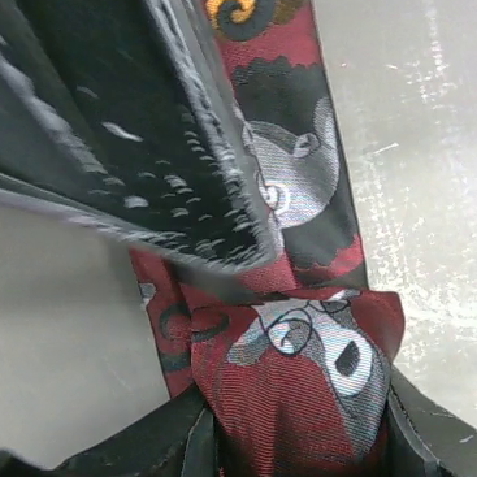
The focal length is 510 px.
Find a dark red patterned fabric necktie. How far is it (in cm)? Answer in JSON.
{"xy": [287, 345], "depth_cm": 10.1}
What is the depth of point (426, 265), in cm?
15.6
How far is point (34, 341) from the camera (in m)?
0.150
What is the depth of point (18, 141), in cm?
7.6
